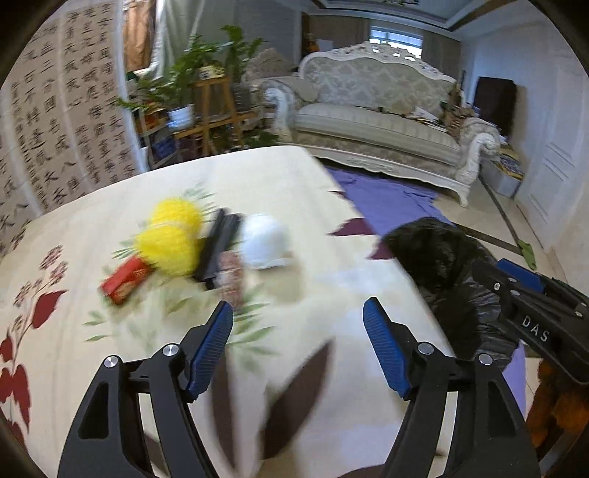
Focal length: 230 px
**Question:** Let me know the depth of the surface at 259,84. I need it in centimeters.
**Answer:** About 140.7 centimeters.

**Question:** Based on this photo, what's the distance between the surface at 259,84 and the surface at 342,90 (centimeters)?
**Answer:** About 79.9 centimeters.

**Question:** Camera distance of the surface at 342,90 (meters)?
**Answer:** About 1.707 meters.

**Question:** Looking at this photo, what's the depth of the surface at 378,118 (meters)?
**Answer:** About 1.325 meters.

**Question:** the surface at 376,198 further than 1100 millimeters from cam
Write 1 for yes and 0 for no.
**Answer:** 1

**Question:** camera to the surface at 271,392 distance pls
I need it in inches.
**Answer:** About 4.7 inches.

